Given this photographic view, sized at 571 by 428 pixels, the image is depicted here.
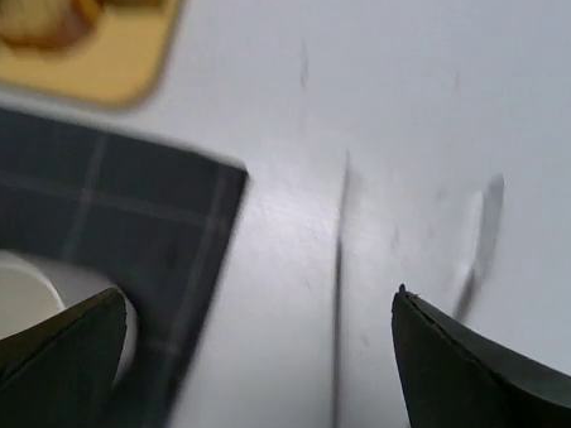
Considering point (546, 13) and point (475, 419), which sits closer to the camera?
point (475, 419)

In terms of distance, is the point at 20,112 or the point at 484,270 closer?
the point at 484,270

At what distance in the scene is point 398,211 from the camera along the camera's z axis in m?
0.33

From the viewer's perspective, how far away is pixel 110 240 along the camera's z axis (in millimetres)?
342

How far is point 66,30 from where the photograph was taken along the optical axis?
0.36m

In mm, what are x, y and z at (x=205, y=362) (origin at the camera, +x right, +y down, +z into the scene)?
(-54, 100, 324)

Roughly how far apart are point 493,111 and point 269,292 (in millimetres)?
194

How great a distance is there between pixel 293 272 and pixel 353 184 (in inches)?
2.80

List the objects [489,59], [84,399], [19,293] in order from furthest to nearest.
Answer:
[489,59] > [19,293] > [84,399]

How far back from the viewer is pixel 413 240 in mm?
328

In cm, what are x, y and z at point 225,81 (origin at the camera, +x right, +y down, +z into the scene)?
(-4.3, -9.4, 35.8)

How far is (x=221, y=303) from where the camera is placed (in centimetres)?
33.1

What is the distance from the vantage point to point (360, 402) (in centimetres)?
31.2

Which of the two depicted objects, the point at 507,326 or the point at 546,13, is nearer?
the point at 507,326

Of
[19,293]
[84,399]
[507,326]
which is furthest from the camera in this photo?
[507,326]

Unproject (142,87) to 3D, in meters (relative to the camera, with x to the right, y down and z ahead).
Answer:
(-0.102, -0.090, 0.356)

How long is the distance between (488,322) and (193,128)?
0.24 metres

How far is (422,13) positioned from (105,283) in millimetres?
287

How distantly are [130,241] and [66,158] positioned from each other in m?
0.08

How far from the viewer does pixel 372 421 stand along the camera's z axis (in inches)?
12.16

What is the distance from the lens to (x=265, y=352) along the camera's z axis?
0.32m

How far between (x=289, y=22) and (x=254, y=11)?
0.03m

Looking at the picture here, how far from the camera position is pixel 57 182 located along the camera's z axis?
0.35 metres
